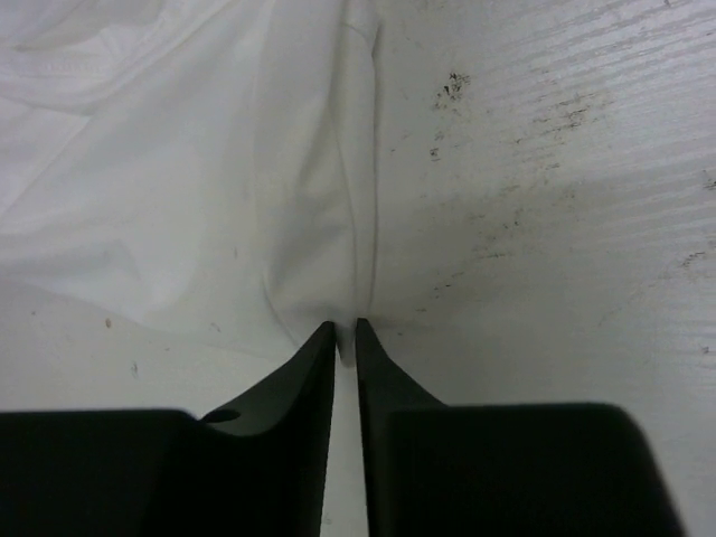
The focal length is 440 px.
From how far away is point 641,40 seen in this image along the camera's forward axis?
100mm

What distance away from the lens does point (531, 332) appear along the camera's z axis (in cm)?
12.7

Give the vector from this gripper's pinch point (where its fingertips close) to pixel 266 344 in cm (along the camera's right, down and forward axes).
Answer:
(-3.2, 0.9, 2.4)

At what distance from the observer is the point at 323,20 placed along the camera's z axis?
132 mm

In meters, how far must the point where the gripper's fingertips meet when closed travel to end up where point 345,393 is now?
0.029

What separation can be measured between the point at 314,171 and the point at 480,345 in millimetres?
76

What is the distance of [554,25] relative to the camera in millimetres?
107

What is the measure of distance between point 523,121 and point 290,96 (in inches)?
2.83

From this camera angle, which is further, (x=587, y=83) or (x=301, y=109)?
(x=301, y=109)

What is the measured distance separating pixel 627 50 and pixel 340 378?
0.129m

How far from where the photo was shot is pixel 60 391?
10.17 inches

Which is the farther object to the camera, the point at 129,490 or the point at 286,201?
the point at 286,201

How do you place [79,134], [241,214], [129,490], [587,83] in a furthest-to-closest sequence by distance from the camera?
[79,134], [241,214], [587,83], [129,490]

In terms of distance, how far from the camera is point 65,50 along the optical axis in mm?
187

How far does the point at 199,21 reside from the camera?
152mm

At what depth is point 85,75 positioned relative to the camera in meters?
0.185

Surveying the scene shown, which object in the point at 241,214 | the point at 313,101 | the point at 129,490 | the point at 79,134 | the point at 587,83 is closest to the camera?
the point at 129,490

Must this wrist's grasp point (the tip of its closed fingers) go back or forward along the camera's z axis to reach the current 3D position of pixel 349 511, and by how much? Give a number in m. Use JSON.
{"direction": "forward", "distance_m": 0.030}

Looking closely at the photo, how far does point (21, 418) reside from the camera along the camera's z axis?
34mm

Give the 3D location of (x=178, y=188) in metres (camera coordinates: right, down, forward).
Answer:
(-0.073, -0.034, 0.175)

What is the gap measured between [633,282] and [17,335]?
321 mm

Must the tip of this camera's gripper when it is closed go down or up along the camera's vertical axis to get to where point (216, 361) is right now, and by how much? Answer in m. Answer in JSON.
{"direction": "down", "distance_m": 0.019}

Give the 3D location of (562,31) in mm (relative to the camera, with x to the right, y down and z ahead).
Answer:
(49, -59, 106)

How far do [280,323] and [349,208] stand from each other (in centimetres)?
5.4

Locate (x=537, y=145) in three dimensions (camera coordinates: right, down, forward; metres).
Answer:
(0.047, -0.033, 0.115)

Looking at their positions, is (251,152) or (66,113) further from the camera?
(66,113)

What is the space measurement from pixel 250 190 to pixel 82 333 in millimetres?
146
